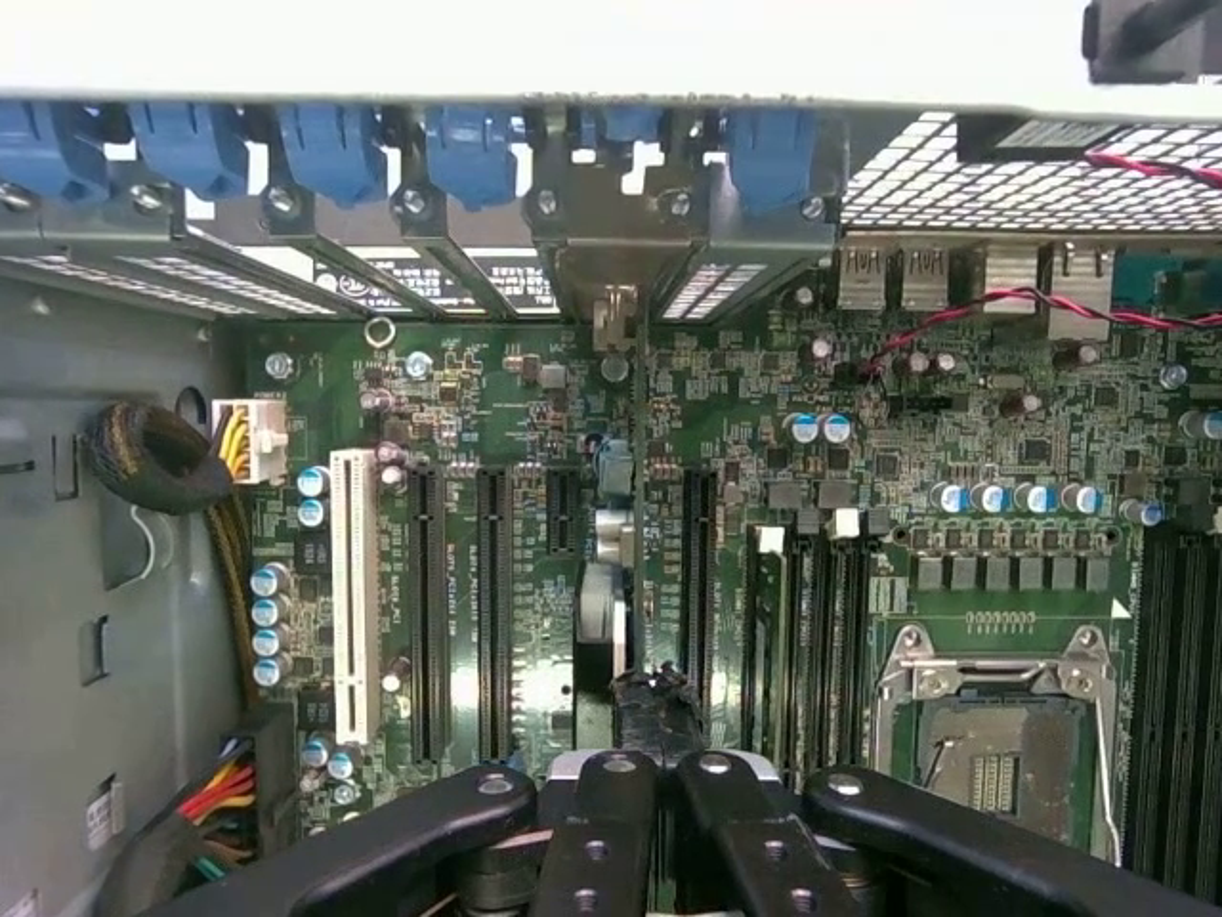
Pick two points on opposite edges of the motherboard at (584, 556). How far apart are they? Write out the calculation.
Physical size ~ 27.3 cm
Edge pixels: (257, 545), (1141, 575)
Size in pixels = sqrt((1141 - 257)**2 + (575 - 545)**2) = 885 px
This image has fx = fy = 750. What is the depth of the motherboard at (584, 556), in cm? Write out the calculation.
Distance from the camera = focal length * physical size / size in pixels = 750 * 27.3 / 885 = 23.1 cm
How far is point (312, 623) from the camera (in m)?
0.229
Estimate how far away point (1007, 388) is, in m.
0.227
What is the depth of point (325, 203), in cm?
11.5
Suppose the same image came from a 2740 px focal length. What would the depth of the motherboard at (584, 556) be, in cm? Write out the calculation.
Distance from the camera = focal length * physical size / size in pixels = 2740 * 27.3 / 885 = 84.5 cm
